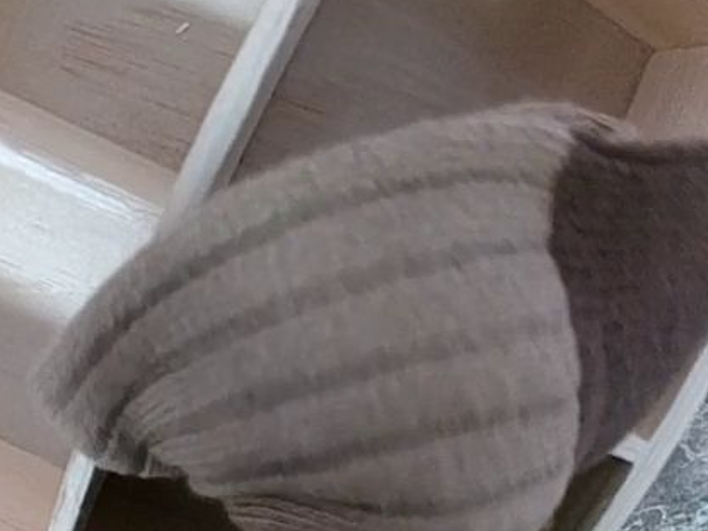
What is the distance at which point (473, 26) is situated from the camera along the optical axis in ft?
0.356

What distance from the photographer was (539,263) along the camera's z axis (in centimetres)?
5.7

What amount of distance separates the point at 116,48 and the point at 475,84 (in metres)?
0.071

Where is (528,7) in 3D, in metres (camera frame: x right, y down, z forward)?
(0.036, -0.053, 0.109)

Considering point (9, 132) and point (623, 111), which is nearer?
point (9, 132)

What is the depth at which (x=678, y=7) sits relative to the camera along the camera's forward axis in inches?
3.59

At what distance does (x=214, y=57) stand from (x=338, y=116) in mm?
26

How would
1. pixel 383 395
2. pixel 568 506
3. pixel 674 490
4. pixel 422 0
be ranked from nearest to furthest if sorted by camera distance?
pixel 383 395 → pixel 568 506 → pixel 422 0 → pixel 674 490

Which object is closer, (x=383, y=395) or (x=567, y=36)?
(x=383, y=395)

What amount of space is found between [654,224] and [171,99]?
0.085 m

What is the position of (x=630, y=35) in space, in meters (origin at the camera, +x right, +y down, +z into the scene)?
(0.062, -0.051, 0.114)

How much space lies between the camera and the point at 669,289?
0.222ft

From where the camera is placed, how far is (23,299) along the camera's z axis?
0.109 meters

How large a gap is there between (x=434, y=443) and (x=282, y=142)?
72 millimetres

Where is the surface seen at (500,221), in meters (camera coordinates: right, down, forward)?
(0.014, -0.004, 0.056)

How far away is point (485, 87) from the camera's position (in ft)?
0.368

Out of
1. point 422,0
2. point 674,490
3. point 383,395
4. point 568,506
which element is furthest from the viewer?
point 674,490

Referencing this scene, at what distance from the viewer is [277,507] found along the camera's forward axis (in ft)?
0.183

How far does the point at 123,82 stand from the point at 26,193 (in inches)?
1.19

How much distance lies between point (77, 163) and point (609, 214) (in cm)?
7.0

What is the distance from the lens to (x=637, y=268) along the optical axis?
0.211 ft

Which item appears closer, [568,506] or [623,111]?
[568,506]

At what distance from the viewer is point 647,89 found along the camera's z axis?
0.369ft
